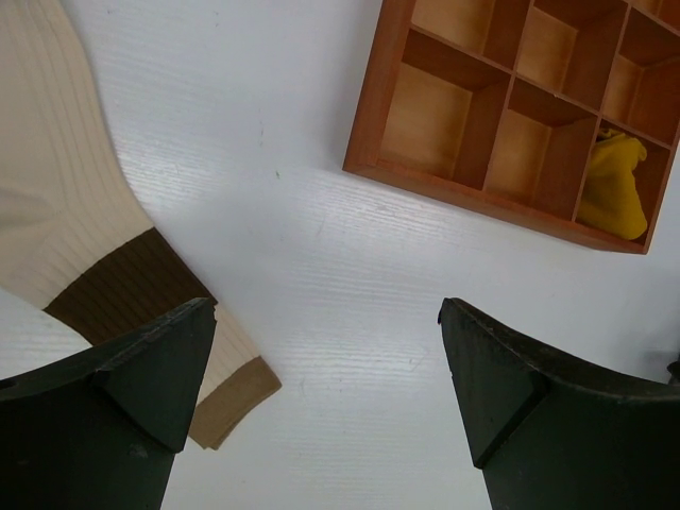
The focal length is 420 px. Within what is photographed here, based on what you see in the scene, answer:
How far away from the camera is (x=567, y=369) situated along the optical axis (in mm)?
81

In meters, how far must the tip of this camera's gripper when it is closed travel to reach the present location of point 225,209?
0.156

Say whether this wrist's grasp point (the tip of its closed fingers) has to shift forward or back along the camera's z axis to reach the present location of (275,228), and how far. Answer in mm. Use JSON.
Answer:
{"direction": "forward", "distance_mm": 141}

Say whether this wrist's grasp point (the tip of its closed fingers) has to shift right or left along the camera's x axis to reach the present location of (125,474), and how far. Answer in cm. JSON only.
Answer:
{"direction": "left", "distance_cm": 4.2}

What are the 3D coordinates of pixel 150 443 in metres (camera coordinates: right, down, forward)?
(-0.048, 0.045, 0.102)

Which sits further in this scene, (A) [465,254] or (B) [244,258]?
(A) [465,254]

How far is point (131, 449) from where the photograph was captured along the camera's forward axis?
0.093 meters

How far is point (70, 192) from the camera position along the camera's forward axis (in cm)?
24.3

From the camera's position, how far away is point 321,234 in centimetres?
30.1

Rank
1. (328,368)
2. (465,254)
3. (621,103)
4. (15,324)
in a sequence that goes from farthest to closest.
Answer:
(621,103)
(465,254)
(328,368)
(15,324)

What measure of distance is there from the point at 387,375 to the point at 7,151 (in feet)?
0.948

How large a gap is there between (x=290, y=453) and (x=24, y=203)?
0.793 ft

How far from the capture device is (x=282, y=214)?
0.952ft

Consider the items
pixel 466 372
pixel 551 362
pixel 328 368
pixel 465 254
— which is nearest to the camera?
pixel 551 362

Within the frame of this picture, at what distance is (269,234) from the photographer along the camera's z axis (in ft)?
0.949

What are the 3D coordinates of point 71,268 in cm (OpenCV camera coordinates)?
(-16.1, 0.4, 24.4)

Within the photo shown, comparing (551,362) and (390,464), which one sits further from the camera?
(390,464)

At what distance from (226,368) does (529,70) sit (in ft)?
1.085

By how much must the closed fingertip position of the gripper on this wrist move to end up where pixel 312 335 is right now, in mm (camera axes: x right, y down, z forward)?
(-16, 39, 159)

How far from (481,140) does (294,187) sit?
5.49 inches

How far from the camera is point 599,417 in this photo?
60mm

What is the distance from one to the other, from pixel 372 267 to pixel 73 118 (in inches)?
8.42

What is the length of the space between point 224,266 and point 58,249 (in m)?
0.096

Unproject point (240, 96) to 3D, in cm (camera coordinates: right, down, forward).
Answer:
(-6.7, -10.9, 27.2)

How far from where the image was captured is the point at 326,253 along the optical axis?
0.304 m

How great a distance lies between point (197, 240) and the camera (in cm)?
27.5

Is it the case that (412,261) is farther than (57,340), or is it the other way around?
(412,261)
